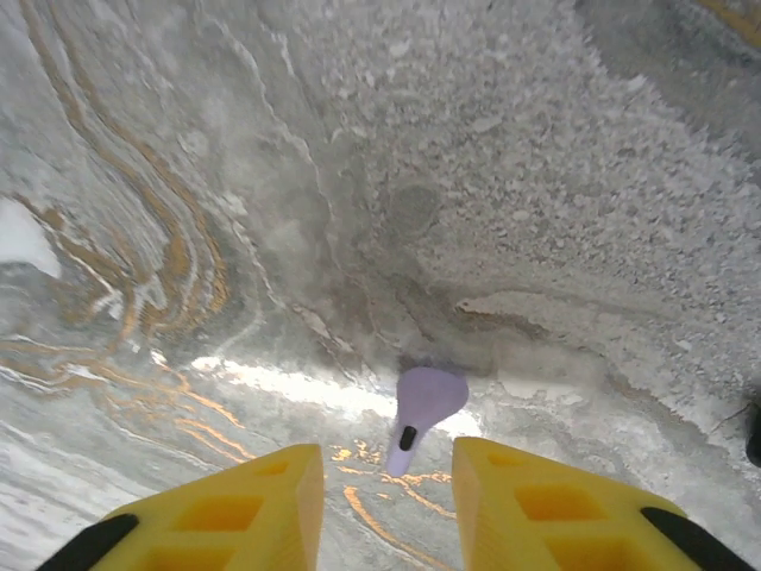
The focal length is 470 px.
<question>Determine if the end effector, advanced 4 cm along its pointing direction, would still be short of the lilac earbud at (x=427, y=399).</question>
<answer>No.</answer>
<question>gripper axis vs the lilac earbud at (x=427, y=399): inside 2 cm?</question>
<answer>Yes.</answer>
